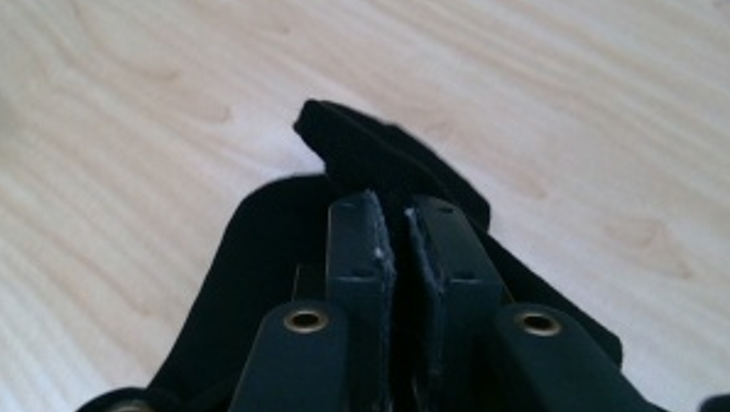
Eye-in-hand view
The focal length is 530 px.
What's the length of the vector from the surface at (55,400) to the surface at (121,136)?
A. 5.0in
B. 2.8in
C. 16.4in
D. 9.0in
A
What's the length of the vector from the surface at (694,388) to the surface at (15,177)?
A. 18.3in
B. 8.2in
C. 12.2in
C
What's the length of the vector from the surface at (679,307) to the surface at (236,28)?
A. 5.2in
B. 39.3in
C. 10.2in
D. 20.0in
C
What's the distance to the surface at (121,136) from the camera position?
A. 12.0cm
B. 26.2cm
B
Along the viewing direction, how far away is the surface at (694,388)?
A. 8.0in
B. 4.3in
A
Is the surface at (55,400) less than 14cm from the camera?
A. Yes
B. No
B
